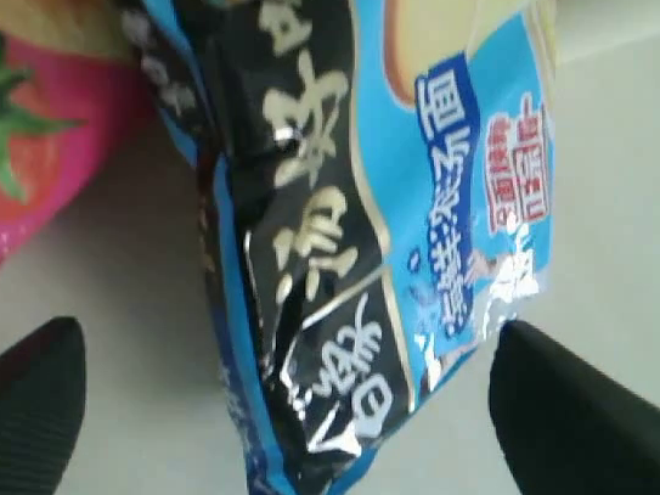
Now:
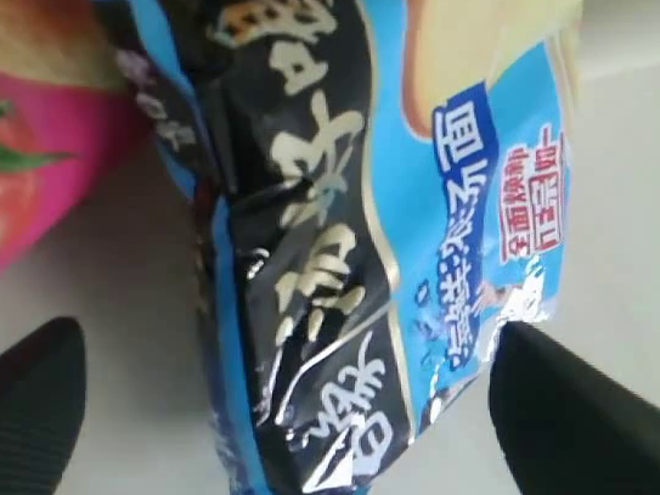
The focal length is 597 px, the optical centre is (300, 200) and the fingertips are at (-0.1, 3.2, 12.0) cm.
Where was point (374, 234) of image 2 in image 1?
[363, 198]
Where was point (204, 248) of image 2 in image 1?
[208, 209]
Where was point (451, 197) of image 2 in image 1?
[436, 164]
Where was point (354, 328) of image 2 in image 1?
[350, 289]
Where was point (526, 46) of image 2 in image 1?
[504, 17]
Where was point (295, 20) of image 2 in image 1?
out of view
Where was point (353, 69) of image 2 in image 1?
[335, 31]
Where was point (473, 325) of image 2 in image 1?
[466, 296]
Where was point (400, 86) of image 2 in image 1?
[382, 52]
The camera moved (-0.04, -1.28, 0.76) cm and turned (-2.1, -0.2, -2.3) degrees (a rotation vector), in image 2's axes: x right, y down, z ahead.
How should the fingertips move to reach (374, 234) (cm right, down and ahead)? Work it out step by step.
Same point in image 1: (363, 198)
Lens distortion: small
Corrected for the turn = (363, 198) rotated by (2.1, 0.2, 2.3) degrees = (366, 179)
Parallax in y = 179 - 234 = -55 px
Pixels from centre = 179 - 200 = -21 px
Depth = (focal length · move down - pixels from centre · move ahead) / parallax = (597 · (-1.28) - (-21) · 0.76) / (-55) = (-764.16 - (-15.96)) / (-55) = -748.2 / (-55) = 13.6 cm
Right of the camera = (x - centre x) · depth / focal length = (374 - 300) · 13.6 / 597 = 1.7 cm
Down from the camera = (y - centre y) · depth / focal length = (234 - 200) · 13.6 / 597 = 0.8 cm
Offset = (right, down, depth) - fingertips = (1.7, 0.8, 13.6) - (-0.1, 3.2, 12.0) = (1.8, -2.4, 1.6) cm
Is that point where the fingertips would close? no
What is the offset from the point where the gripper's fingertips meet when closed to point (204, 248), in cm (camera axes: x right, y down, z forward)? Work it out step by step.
Same point in image 1: (208, 209)
Lens distortion: small
Corrected for the turn = (208, 209) rotated by (2.1, 0.2, 2.3) degrees = (210, 183)
Parallax in y = 183 - 248 = -65 px
Pixels from centre = 183 - 200 = -17 px
Depth = (focal length · move down - pixels from centre · move ahead) / parallax = (597 · (-1.28) - (-17) · 0.76) / (-65) = (-764.16 - (-12.92)) / (-65) = -751.24 / (-65) = 11.6 cm
Right of the camera = (x - centre x) · depth / focal length = (204 - 300) · 11.6 / 597 = -1.9 cm
Down from the camera = (y - centre y) · depth / focal length = (248 - 200) · 11.6 / 597 = 0.9 cm
Offset = (right, down, depth) - fingertips = (-1.9, 0.9, 11.6) - (-0.1, 3.2, 12.0) = (-1.8, -2.3, -0.4) cm
Is that point where the fingertips would close? no
